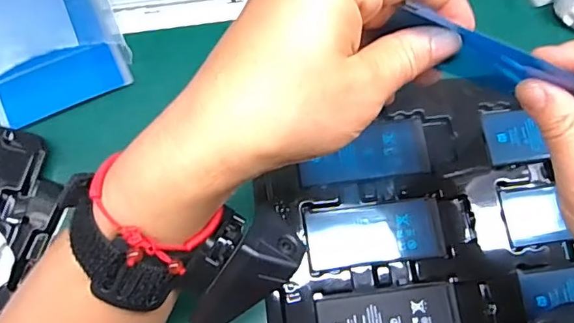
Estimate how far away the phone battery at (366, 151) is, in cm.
38.9
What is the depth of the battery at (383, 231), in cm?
37.3
